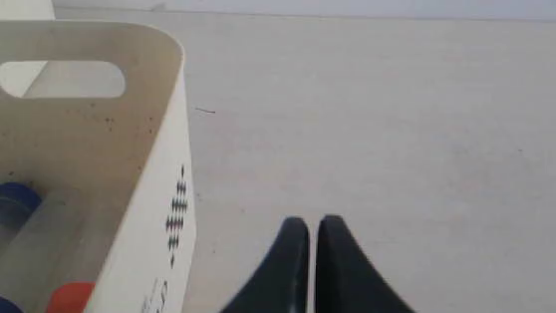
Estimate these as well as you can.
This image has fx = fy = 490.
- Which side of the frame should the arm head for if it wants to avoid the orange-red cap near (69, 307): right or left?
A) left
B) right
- B
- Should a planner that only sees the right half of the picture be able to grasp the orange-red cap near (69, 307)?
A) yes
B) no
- B
